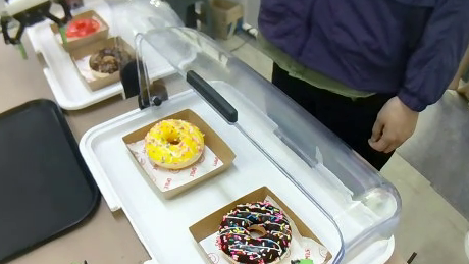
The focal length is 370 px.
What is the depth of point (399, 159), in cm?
162.5
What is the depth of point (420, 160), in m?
1.679
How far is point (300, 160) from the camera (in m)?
0.407
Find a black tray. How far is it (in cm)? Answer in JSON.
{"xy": [20, 186], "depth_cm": 56.3}
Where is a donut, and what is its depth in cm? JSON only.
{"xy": [260, 217], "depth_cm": 46.9}
